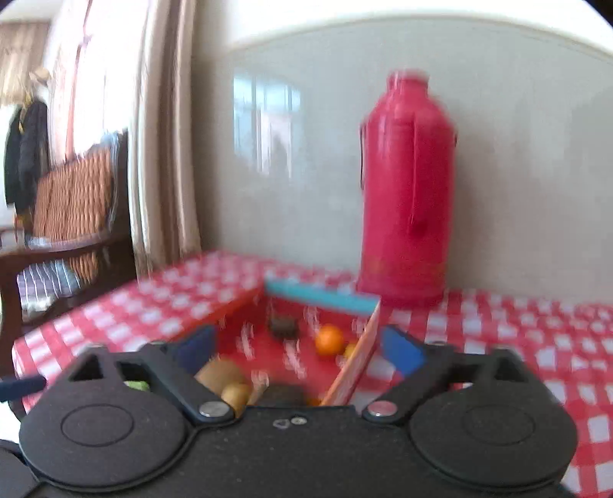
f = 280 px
What's the z-distance of the surface at (248, 295) from the camera? [cm] approximately 36.3 cm
Is the surface at (272, 138) nearer to the camera than the surface at (523, 270), or the other way round? the surface at (523, 270)
For my depth test, please say which of the surface at (512, 258) and the surface at (86, 328) is the farther object. the surface at (512, 258)
Compute the depth of the surface at (463, 49) in camera coordinates. [cm] approximately 35.1 cm
